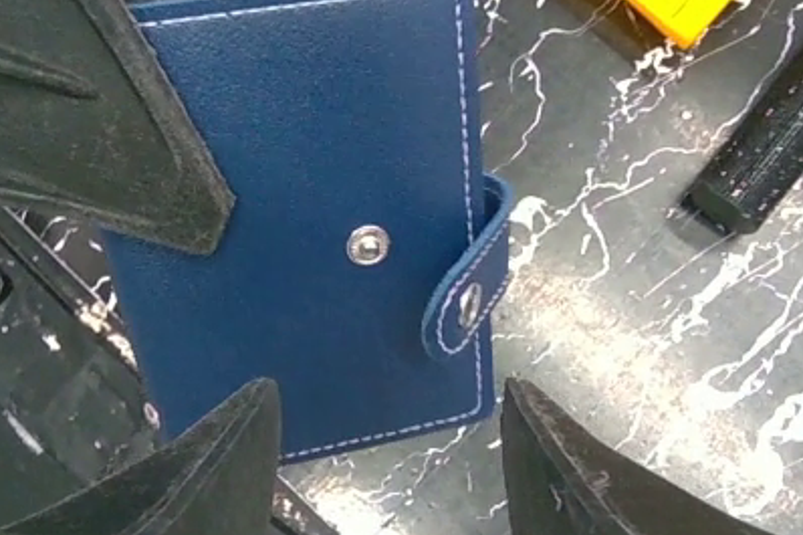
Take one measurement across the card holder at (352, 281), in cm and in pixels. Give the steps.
Actual size ≈ 8.4 cm
Opposite edges: (105, 246), (511, 194)
Apparent size = sqrt((511 - 105)^2 + (246 - 194)^2) = 409 px
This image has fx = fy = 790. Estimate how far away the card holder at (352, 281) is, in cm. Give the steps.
Distance = focal length * actual size / apparent size = 790 * 8.4 / 409 = 16.2 cm
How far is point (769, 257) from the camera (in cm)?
40.9
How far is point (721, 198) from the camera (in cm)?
38.5
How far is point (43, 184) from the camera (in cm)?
13.9
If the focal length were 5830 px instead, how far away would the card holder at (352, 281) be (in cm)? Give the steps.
Distance = focal length * actual size / apparent size = 5830 * 8.4 / 409 = 119.7 cm
